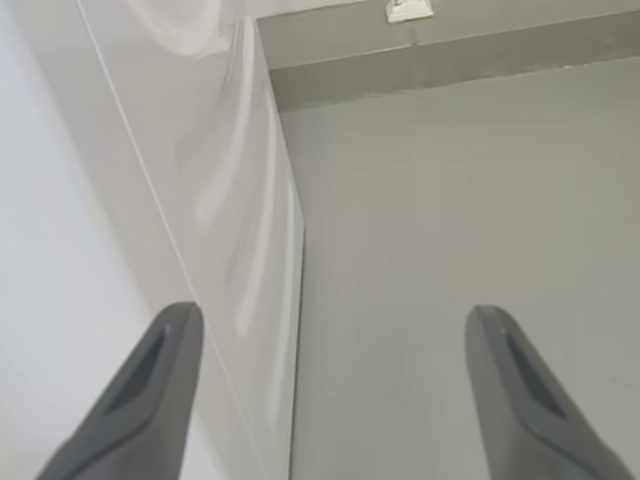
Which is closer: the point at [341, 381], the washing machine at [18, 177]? the washing machine at [18, 177]
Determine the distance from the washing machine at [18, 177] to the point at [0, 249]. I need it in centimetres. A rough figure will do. 4 cm
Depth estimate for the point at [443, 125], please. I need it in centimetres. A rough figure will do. 94 cm
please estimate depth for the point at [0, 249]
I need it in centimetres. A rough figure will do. 27 cm
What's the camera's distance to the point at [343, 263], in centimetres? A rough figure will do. 74 cm
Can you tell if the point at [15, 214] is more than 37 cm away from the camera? no
